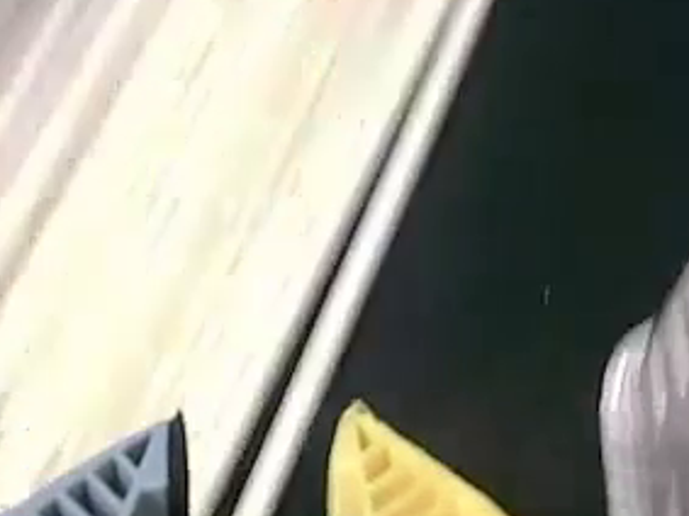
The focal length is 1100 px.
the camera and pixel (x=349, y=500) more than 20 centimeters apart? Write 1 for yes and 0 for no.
0
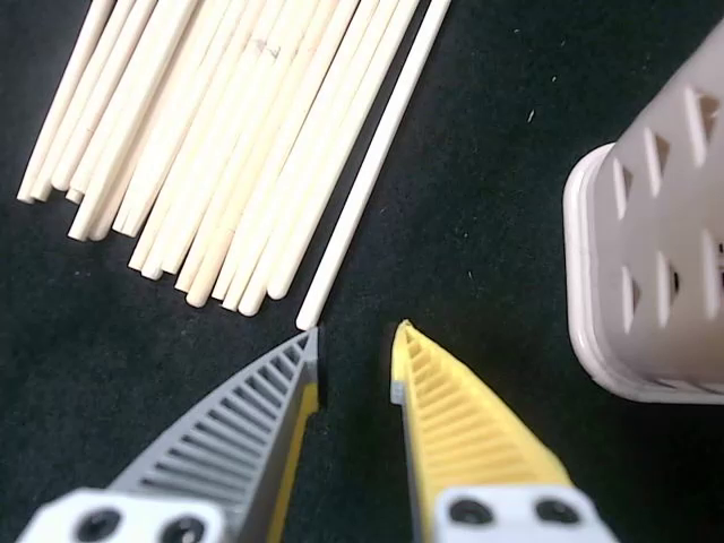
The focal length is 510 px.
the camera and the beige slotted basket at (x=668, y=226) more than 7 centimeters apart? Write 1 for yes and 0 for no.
1
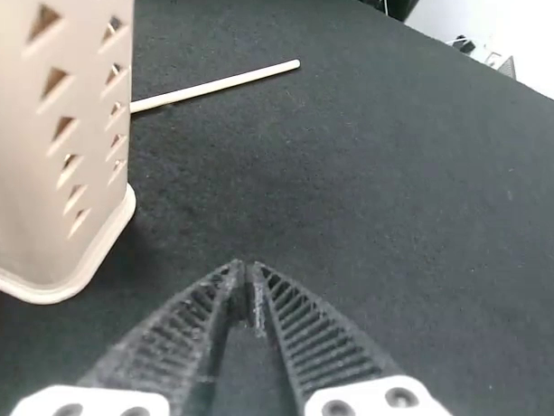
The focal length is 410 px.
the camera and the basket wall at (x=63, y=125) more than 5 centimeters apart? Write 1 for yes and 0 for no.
1
